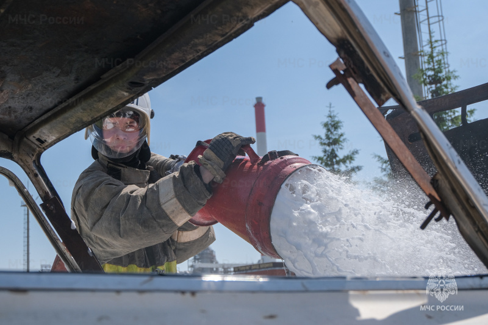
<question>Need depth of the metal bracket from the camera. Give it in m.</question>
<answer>1.60 m</answer>
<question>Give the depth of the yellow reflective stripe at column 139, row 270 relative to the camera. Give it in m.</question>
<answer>2.79 m</answer>
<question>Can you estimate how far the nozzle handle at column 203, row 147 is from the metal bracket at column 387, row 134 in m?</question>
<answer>1.16 m</answer>
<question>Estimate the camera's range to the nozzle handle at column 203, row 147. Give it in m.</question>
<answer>2.64 m</answer>
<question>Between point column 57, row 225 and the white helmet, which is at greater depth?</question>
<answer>the white helmet</answer>
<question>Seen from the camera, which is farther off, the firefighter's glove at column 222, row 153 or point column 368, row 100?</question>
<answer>the firefighter's glove at column 222, row 153</answer>
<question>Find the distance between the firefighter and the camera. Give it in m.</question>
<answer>2.51 m</answer>
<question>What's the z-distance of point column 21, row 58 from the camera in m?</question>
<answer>1.80 m</answer>
